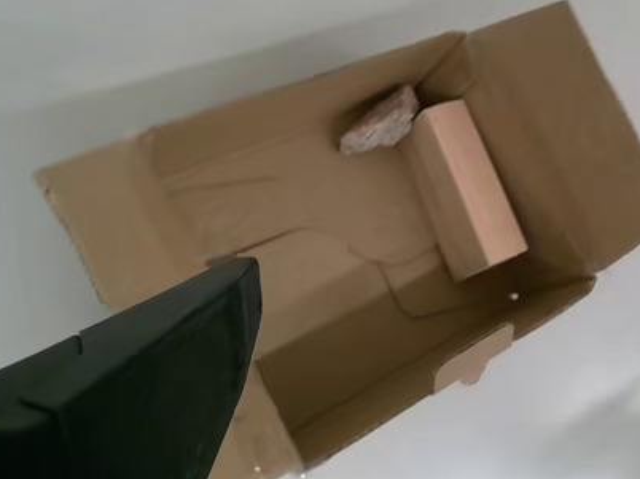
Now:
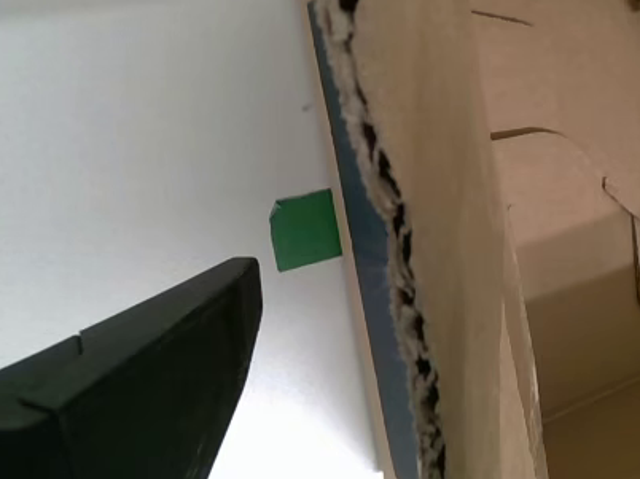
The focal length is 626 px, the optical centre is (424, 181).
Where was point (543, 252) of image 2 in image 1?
[321, 296]
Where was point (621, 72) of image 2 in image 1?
[341, 185]
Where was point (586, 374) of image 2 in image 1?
[378, 364]
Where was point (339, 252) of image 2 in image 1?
hidden
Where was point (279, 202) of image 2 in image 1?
hidden
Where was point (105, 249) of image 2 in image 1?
hidden
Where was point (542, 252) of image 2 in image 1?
[319, 296]
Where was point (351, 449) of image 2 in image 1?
hidden
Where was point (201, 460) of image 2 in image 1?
on the gripper
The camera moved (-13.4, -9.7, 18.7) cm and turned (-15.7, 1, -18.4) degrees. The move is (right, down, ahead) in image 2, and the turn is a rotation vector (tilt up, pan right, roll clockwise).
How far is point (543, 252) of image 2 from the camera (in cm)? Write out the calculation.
Match in image 1: (321, 296)
Lens distortion: small
With the camera's turn undone = (321, 296) rotated by (15.7, -1, 18.4) degrees = (307, 86)
Shift in x = 307 - 543 = -236 px
Pixels from centre = 307 - 424 = -117 px
Depth = (focal length · move right - pixels from centre · move ahead) / shift = (626 · (-13.4) - (-117) · 18.7) / (-236) = (-8388.4 - (-2187.9)) / (-236) = -6200.5 / (-236) = 26.3 cm
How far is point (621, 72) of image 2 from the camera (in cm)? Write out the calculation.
Match in image 1: (341, 185)
Lens distortion: small
With the camera's turn undone = (341, 185) rotated by (15.7, -1, 18.4) degrees = (358, -18)
Shift in x = 358 - 621 = -263 px
Pixels from centre = 358 - 424 = -66 px
Depth = (focal length · move right - pixels from centre · move ahead) / shift = (626 · (-13.4) - (-66) · 18.7) / (-263) = (-8388.4 - (-1234.2)) / (-263) = -7154.2 / (-263) = 27.2 cm
